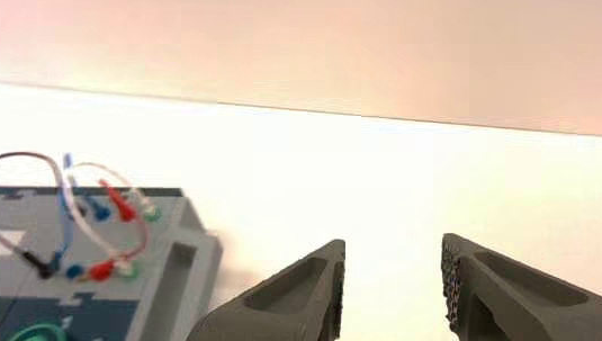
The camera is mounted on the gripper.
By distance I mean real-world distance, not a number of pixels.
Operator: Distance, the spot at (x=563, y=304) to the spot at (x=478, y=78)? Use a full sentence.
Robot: Between the spot at (x=563, y=304) and the spot at (x=478, y=78), the distance is 44.2 centimeters.
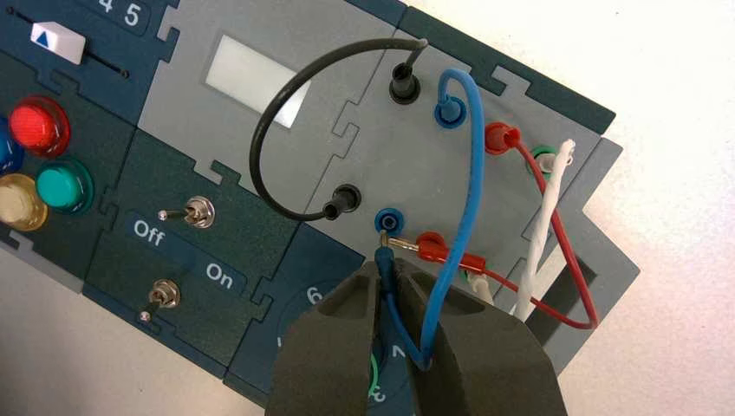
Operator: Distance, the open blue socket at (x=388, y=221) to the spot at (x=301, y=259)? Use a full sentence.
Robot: Between the open blue socket at (x=388, y=221) and the spot at (x=301, y=259), the distance is 4.9 centimeters.
